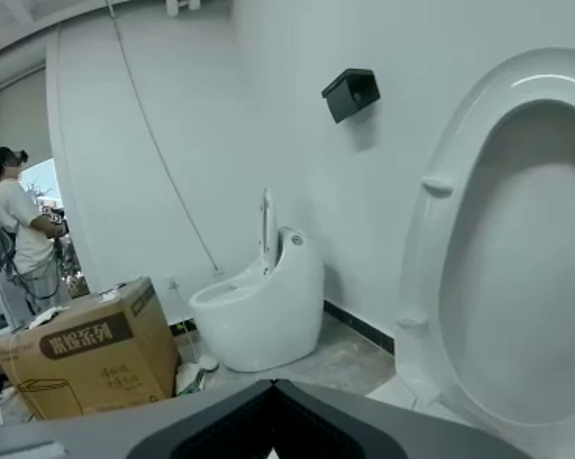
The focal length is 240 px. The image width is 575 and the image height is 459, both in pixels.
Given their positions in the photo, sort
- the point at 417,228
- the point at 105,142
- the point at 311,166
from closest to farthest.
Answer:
the point at 417,228 → the point at 311,166 → the point at 105,142

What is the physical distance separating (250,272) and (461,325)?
43.42 inches

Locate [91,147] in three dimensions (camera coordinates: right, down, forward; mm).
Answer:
(-1379, -635, 1376)

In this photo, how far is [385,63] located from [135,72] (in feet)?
5.786

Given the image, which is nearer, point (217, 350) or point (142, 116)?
point (217, 350)

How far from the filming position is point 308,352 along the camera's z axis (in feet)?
3.393

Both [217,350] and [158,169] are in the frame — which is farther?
[158,169]

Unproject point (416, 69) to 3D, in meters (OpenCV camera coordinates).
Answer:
(0.351, -0.450, 0.560)

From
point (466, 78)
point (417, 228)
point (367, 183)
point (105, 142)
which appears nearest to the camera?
point (417, 228)

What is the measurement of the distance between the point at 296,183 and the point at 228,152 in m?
0.592

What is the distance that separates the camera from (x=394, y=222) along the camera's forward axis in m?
0.798

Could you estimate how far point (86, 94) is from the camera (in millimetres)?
1341

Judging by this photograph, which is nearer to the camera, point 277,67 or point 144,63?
point 277,67

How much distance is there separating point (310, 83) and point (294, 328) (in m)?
1.114

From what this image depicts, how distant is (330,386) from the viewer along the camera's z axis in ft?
2.651

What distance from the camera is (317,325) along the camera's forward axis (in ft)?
3.398

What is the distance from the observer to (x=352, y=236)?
1046mm

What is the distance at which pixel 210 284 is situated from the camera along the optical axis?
163.9 cm

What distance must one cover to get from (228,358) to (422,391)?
36.97 inches

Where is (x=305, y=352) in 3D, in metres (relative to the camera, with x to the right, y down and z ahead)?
(0.090, 0.581, 1.024)

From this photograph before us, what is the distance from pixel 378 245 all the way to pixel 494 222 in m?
0.671

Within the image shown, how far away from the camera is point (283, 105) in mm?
1309

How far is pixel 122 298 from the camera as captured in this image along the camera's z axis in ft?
2.437
